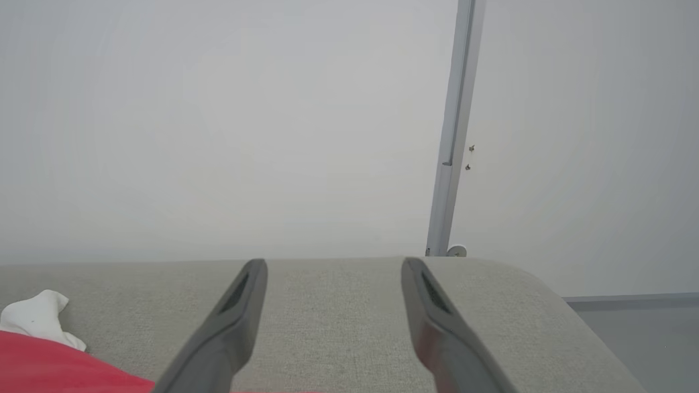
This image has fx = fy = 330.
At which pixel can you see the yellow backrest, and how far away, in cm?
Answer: Yellow backrest not found.
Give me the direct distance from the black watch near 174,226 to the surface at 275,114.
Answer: Not in frame.
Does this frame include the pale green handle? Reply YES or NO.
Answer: NO.
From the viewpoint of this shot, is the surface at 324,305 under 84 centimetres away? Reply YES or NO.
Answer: YES.
